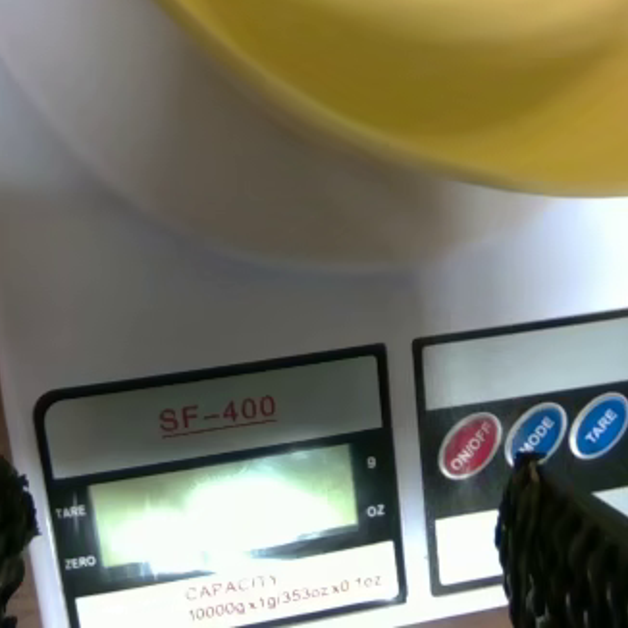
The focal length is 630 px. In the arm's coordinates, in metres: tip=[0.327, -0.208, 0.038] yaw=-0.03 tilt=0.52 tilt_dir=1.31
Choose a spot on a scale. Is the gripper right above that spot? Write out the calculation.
Scale: at (307, 326)
Going straight down, the gripper lands at: (248, 461)
Offset right in the picture: about 0.010 m
Offset up in the picture: about 0.026 m
Picture right, in the arm's axes = (cos(yaw), sin(yaw)) = (cos(-0.03), sin(-0.03)) = (1.000, -0.030)
Picture up, in the arm's axes = (-sin(yaw), cos(yaw)) = (0.030, 1.000)
Move = offset right * picture right + offset up * picture up = 0.010 * (1.000, -0.030) + 0.026 * (0.030, 1.000) = (0.011, 0.026) m
Goal = tip + move = (0.327, -0.208) + (0.011, 0.026) = (0.338, -0.182) m
Distance to move = sqrt(0.011^2 + 0.026^2) = 0.028 m
Lined up (within 0.02 m)? 0.028 >= 0.02, so no
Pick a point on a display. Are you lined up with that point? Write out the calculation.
Display: at (185, 521)
Going straight down, the gripper lands at: (248, 461)
Offset right in the picture: about -0.013 m
Offset up in the picture: about -0.011 m
Picture right, in the arm's axes = (cos(yaw), sin(yaw)) = (cos(-0.03), sin(-0.03)) = (1.000, -0.030)
Picture up, in the arm's axes = (-sin(yaw), cos(yaw)) = (0.030, 1.000)
Move = offset right * picture right + offset up * picture up = -0.013 * (1.000, -0.030) + (-0.011) * (0.030, 1.000) = (-0.013, -0.011) m
Goal = tip + move = (0.327, -0.208) + (-0.013, -0.011) = (0.314, -0.219) m
Distance to move = sqrt((-0.013)^2 + (-0.011)^2) = 0.017 m
Lined up (within 0.02 m)? 0.017 < 0.02, so yes
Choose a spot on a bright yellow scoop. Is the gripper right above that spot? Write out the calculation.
Bright yellow scoop: at (538, 62)
Going straight down, the gripper lands at: (248, 461)
Offset right in the picture: about 0.046 m
Offset up in the picture: about 0.072 m
Picture right, in the arm's axes = (cos(yaw), sin(yaw)) = (cos(-0.03), sin(-0.03)) = (1.000, -0.030)
Picture up, in the arm's axes = (-sin(yaw), cos(yaw)) = (0.030, 1.000)
Move = offset right * picture right + offset up * picture up = 0.046 * (1.000, -0.030) + 0.072 * (0.030, 1.000) = (0.048, 0.071) m
Goal = tip + move = (0.327, -0.208) + (0.048, 0.071) = (0.375, -0.137) m
Distance to move = sqrt(0.048^2 + 0.071^2) = 0.086 m
Lined up (within 0.02 m)? 0.086 >= 0.02, so no
